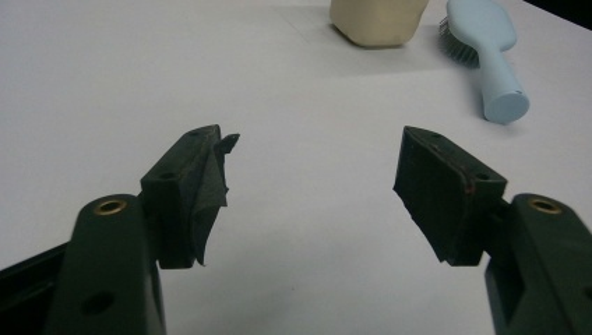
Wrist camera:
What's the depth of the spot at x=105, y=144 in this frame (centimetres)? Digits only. 17.6
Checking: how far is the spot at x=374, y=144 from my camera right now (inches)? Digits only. 8.4
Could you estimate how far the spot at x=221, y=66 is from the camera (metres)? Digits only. 0.257
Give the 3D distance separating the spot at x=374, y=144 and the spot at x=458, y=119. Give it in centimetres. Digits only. 9.3
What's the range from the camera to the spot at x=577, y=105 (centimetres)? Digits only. 30.5
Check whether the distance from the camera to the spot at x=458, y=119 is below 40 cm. yes
